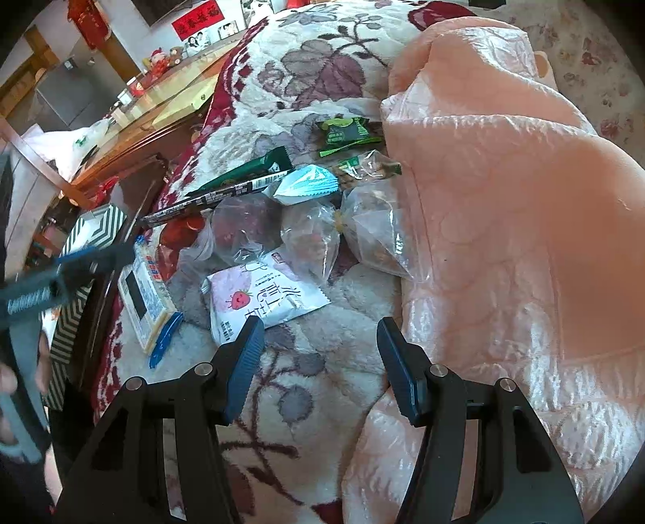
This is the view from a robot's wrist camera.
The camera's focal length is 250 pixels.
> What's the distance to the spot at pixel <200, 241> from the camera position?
The spot at pixel <200, 241> sits about 0.173 meters away.
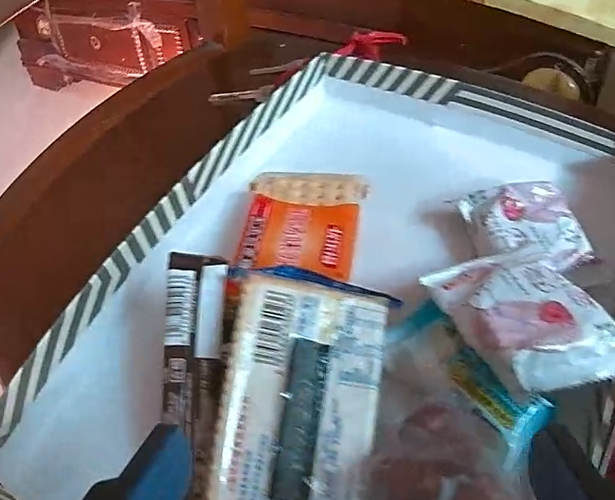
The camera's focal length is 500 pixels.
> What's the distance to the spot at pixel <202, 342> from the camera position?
The spot at pixel <202, 342> sits about 0.189 meters away.
